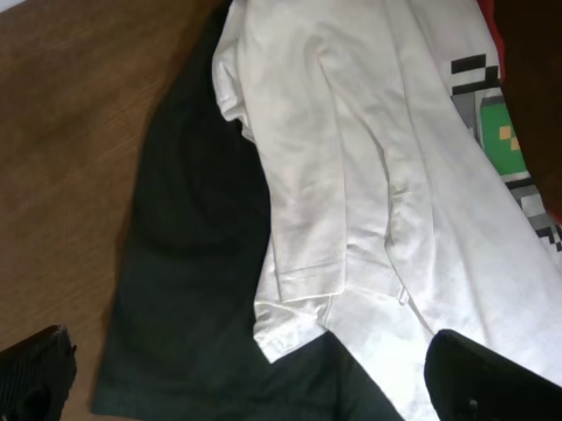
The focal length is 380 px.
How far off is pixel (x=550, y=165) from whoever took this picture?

0.330 meters

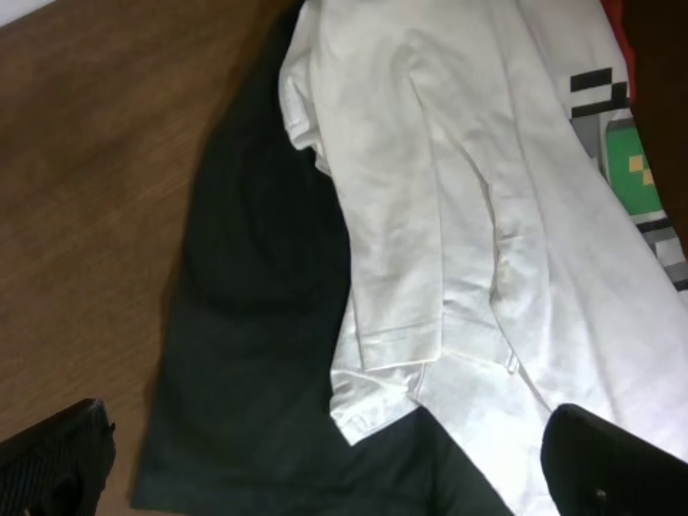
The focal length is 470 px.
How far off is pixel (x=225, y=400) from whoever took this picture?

0.273 meters

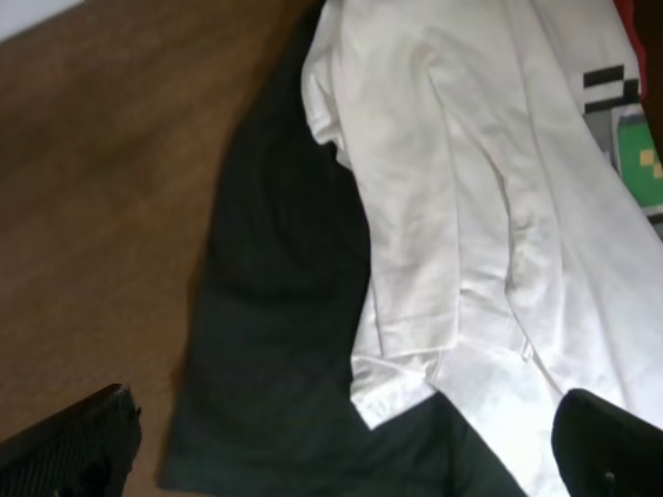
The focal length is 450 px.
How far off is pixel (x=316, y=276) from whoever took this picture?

0.286 meters

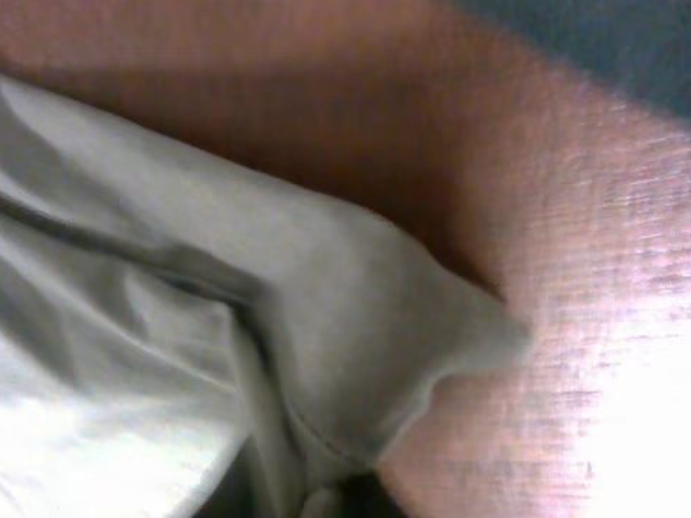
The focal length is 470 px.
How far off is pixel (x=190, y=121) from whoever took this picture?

0.089 meters

